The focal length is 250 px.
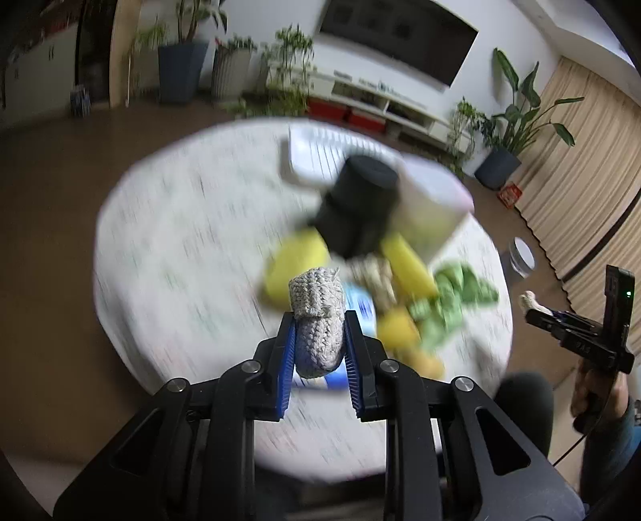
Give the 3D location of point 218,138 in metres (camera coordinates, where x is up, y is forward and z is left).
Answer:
(0.231, 0.416, 0.195)

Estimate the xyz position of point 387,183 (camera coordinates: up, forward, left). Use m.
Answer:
(0.078, 0.248, -0.073)

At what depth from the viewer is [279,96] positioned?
155.1cm

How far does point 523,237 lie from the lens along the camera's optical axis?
1.899 metres

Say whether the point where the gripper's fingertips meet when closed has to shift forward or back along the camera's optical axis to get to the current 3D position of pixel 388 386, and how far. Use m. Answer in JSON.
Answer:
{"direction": "back", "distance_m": 0.061}

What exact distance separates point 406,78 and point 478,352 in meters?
2.417

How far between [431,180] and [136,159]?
1410mm

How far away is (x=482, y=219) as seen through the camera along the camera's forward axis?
168.7 centimetres

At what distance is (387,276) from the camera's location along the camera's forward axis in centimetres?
24.9

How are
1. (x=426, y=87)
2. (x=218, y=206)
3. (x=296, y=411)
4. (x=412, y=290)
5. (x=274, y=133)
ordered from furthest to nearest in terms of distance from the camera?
(x=426, y=87), (x=274, y=133), (x=218, y=206), (x=412, y=290), (x=296, y=411)

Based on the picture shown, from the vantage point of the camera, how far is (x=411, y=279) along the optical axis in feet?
0.794

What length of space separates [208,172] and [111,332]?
27.2 cm

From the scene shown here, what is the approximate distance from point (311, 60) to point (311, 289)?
2.035 metres

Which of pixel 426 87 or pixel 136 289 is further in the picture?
pixel 426 87

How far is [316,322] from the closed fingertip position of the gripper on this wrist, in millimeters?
21

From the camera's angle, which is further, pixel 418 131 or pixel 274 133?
pixel 418 131

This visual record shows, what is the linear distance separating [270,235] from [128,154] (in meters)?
1.349

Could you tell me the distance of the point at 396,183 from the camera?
0.838ft

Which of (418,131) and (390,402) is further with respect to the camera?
(418,131)

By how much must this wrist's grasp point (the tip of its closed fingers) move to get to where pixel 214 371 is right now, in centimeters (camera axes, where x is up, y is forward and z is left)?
(-6.6, 5.6, 9.1)

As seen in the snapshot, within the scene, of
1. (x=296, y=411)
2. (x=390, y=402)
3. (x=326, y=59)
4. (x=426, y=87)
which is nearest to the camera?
(x=390, y=402)

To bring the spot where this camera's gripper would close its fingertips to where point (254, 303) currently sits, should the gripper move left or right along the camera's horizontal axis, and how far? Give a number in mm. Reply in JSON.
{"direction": "left", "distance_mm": 64}

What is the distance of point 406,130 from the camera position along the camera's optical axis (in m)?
2.117

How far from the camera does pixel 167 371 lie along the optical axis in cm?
17.0

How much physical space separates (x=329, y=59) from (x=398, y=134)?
0.961 m

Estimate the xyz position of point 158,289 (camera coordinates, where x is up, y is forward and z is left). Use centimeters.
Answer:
(-3.4, 21.1, 16.2)

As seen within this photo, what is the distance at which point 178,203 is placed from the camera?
0.943 ft
